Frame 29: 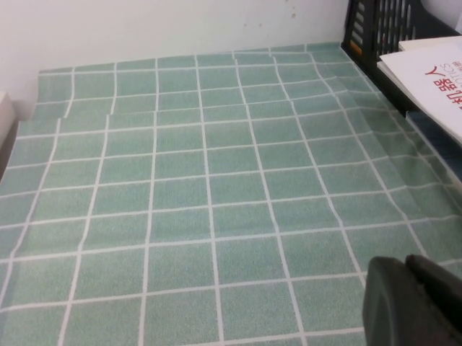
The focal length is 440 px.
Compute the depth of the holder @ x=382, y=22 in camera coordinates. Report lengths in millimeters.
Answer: approx. 504 mm
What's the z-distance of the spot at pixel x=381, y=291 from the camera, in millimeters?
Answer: approx. 100 mm
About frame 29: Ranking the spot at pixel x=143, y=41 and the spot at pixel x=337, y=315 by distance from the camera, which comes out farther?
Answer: the spot at pixel x=143, y=41
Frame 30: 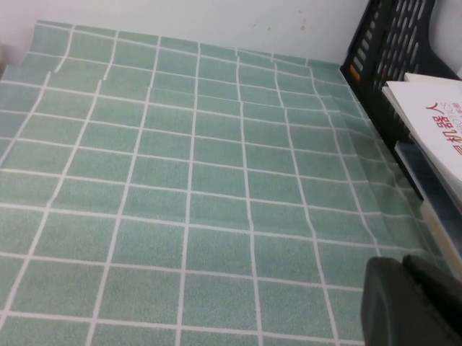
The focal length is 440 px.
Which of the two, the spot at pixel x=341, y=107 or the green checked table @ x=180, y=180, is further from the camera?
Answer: the spot at pixel x=341, y=107
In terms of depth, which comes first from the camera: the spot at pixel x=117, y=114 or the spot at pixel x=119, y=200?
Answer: the spot at pixel x=119, y=200
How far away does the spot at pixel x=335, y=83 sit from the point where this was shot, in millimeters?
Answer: approx. 592 mm
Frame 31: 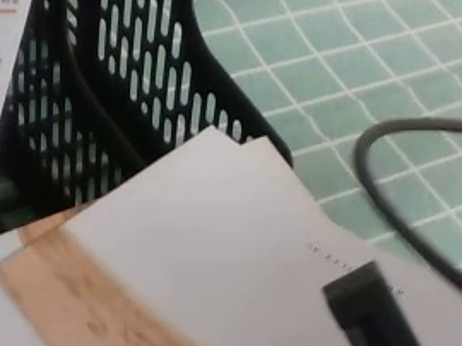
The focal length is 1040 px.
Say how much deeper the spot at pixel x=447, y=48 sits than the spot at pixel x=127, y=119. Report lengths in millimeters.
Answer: approx. 272 mm
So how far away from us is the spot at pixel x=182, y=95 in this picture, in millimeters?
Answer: approx. 584 mm
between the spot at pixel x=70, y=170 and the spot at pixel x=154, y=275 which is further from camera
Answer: the spot at pixel x=70, y=170
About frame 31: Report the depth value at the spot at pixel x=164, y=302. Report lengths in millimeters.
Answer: approx. 475 mm
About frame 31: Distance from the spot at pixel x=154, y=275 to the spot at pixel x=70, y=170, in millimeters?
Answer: approx. 163 mm
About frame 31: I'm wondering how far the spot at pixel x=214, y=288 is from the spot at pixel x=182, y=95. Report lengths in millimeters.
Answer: approx. 137 mm
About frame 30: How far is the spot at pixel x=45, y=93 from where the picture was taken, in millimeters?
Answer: approx. 446 mm
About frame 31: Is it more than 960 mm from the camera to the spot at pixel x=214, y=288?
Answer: no
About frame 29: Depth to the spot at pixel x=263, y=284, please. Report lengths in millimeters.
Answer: approx. 310 mm
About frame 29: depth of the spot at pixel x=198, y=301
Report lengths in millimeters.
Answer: approx. 301 mm
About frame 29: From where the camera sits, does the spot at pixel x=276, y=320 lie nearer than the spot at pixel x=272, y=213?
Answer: yes
